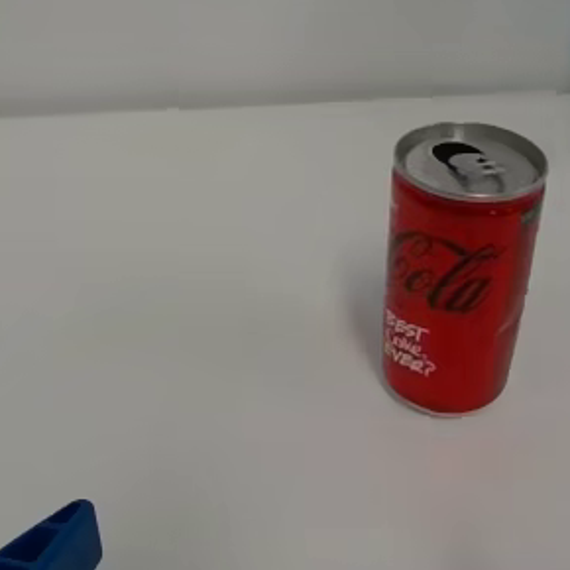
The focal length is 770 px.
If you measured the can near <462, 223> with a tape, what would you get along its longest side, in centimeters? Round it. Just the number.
11
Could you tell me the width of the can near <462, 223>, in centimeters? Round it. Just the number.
5
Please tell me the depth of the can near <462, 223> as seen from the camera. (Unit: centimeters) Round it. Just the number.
25
